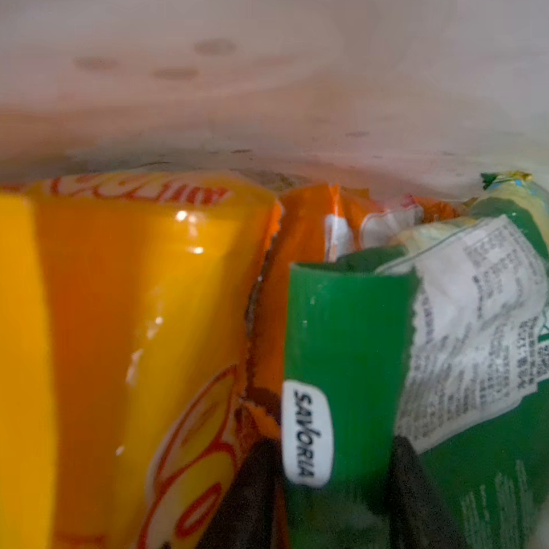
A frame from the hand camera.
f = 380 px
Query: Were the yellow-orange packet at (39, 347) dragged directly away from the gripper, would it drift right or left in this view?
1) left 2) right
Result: 1
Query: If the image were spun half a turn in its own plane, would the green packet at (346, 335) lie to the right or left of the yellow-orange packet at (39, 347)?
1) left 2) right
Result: 1
